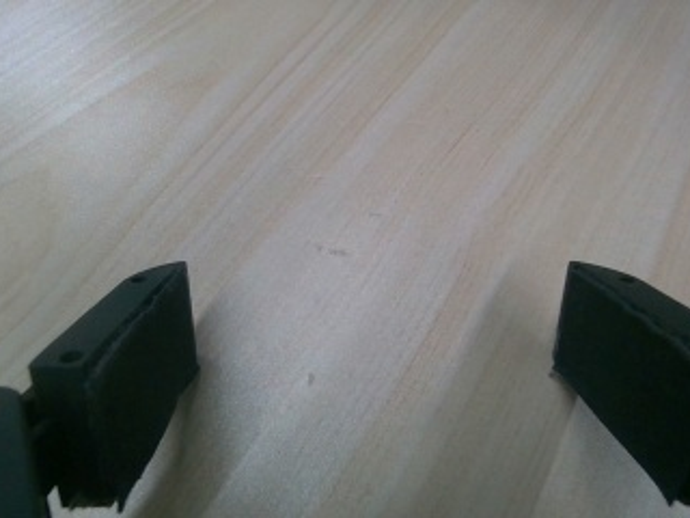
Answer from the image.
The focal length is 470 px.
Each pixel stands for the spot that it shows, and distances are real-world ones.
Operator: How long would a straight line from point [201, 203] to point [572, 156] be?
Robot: 10.6 centimeters
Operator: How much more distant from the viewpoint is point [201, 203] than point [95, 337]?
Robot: 5.9 centimeters
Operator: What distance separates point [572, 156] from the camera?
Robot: 13.7 centimeters
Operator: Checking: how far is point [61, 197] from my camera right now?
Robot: 12.3 centimeters
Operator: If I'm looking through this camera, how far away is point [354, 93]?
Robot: 14.6 centimeters
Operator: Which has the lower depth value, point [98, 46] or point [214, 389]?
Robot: point [214, 389]
